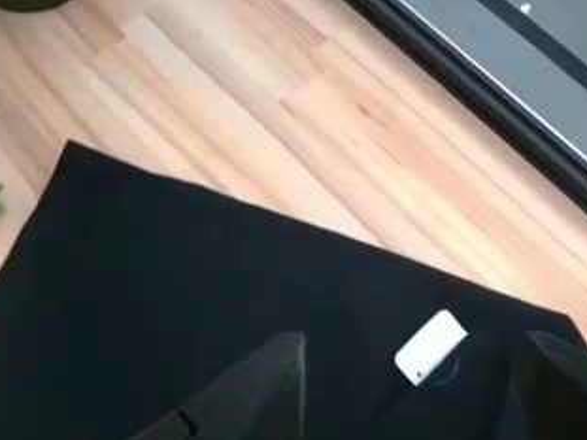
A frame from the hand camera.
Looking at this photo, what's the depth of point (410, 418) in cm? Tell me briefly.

Its depth is about 34.1 cm.

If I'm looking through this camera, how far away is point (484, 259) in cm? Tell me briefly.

Looks like 40.3 cm.

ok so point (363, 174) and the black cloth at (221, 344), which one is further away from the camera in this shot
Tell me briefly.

That would be point (363, 174).

